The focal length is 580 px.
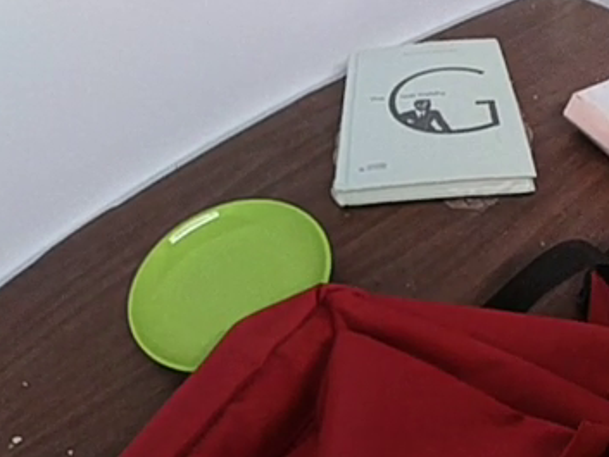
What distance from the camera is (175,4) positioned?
48.9 cm

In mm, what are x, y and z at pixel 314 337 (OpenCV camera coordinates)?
(6, 61, 323)

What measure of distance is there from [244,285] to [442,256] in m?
0.14

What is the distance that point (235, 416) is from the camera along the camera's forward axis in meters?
0.30

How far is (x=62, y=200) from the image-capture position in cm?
52.3

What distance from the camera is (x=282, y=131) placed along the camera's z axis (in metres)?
0.55

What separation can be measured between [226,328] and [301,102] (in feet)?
0.90

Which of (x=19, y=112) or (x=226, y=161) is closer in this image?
(x=19, y=112)

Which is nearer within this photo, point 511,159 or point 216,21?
point 511,159

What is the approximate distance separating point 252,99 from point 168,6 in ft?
0.44

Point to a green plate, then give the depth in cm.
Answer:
[226, 278], 41.7 cm

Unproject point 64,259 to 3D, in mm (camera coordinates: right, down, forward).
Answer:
(-218, 23, 499)

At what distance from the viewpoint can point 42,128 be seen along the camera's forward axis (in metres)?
0.48

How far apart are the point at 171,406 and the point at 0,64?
0.33m

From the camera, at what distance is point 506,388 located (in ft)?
0.90

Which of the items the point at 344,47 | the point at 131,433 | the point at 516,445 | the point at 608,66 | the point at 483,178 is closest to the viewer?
the point at 516,445

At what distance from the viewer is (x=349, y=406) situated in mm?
273

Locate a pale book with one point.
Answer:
(428, 123)

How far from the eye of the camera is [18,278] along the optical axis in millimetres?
501
